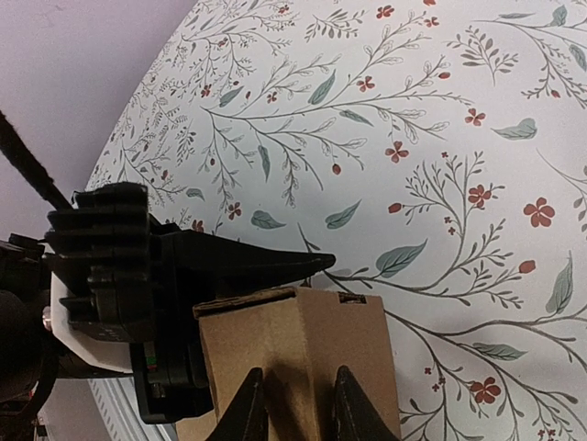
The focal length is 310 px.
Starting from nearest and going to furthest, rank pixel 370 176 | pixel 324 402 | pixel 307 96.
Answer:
pixel 324 402 → pixel 370 176 → pixel 307 96

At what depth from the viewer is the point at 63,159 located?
0.477 metres

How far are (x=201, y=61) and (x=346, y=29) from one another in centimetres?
20.7

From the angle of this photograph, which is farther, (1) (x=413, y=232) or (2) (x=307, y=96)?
(2) (x=307, y=96)

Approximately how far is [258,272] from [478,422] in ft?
0.459

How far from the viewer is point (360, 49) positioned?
21.9 cm

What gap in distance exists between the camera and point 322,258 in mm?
156

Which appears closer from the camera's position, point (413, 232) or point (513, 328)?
point (513, 328)

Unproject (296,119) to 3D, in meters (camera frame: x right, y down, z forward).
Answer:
(0.002, -0.077, 0.236)

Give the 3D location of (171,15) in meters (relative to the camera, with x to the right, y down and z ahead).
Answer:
(-0.224, -0.370, 0.457)

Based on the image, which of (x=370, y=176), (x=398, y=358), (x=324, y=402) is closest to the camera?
(x=324, y=402)

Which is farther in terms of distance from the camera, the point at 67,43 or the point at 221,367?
the point at 67,43

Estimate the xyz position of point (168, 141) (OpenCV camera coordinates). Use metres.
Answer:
(-0.148, -0.091, 0.340)

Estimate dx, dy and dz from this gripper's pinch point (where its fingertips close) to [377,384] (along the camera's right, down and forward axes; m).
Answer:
(0.036, 0.022, 0.031)

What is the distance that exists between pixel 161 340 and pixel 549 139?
0.730 ft

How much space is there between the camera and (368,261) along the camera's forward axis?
0.178 meters

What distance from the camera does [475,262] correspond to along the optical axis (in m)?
0.144

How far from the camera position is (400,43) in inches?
7.92

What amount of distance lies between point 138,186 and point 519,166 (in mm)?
178

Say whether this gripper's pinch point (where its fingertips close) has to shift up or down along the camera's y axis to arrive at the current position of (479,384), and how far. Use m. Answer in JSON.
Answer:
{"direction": "down", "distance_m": 0.032}

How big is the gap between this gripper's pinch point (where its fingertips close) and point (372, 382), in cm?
4.7

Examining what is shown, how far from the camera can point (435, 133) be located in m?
0.173

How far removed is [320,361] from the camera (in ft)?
0.298

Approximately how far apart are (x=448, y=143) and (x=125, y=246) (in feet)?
0.571

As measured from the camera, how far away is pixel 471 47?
16.9 cm

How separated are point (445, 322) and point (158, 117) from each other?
1.299 feet

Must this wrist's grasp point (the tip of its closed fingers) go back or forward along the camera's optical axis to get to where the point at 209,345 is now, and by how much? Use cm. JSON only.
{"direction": "forward", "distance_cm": 1.7}
